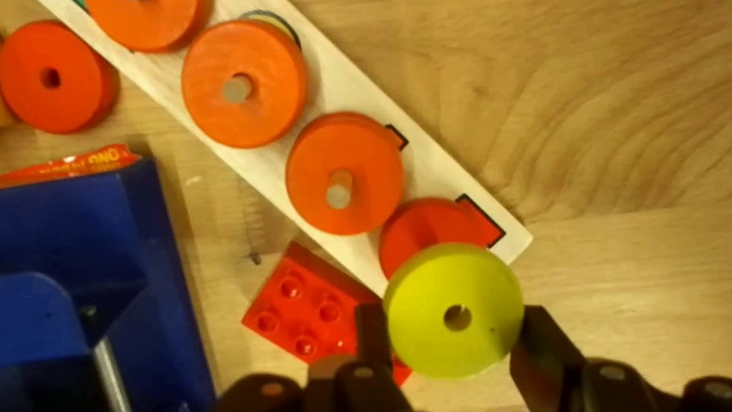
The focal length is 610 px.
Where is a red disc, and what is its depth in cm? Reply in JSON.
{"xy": [56, 76], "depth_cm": 21.2}
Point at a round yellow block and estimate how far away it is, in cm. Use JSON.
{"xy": [452, 297], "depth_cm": 15.5}
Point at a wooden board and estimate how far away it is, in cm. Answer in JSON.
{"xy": [344, 91], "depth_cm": 20.4}
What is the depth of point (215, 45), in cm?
18.1
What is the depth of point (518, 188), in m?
0.221
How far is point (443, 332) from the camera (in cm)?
15.8
